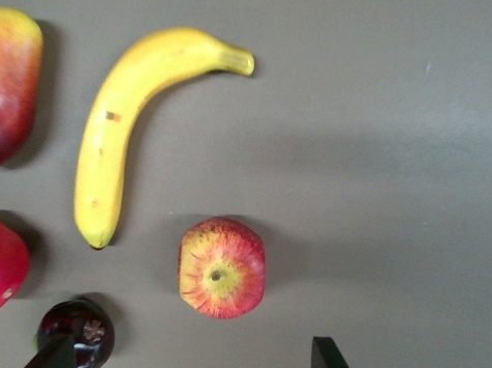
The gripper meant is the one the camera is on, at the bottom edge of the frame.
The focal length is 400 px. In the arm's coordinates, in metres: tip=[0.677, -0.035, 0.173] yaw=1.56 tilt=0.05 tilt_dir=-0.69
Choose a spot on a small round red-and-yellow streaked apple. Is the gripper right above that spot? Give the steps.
Small round red-and-yellow streaked apple: at (222, 254)
Spot straight below the gripper: (208, 275)
Error right in the picture ≈ 0.011 m
Error up in the picture ≈ 0.015 m
Picture right, in the arm's axes = (cos(yaw), sin(yaw)) = (cos(1.56), sin(1.56)) = (0.011, 1.000)
Picture up, in the arm's axes = (-sin(yaw), cos(yaw)) = (-1.000, 0.011)
Move = error right · picture right + error up · picture up = 0.011 · (0.011, 1.000) + 0.015 · (-1.000, 0.011) = (-0.015, 0.011) m
Target = tip + move = (0.677, -0.035) + (-0.015, 0.011) = (0.662, -0.024) m
Distance to move = √((-0.015)² + 0.011²) = 0.019 m
Lined up (within 0.02 m)? 0.019 < 0.02, so yes
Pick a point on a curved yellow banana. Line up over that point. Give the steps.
Curved yellow banana: at (171, 56)
Spot straight below the gripper: (208, 275)
Error right in the picture ≈ -0.024 m
Error up in the picture ≈ 0.153 m
Picture right, in the arm's axes = (cos(yaw), sin(yaw)) = (cos(1.56), sin(1.56)) = (0.011, 1.000)
Picture up, in the arm's axes = (-sin(yaw), cos(yaw)) = (-1.000, 0.011)
Move = error right · picture right + error up · picture up = -0.024 · (0.011, 1.000) + 0.153 · (-1.000, 0.011) = (-0.153, -0.022) m
Target = tip + move = (0.677, -0.035) + (-0.153, -0.022) = (0.524, -0.057) m
Distance to move = √((-0.153)² + (-0.022)²) = 0.155 m
Lined up before moving (within 0.02 m)? 0.155 ≥ 0.02, so no
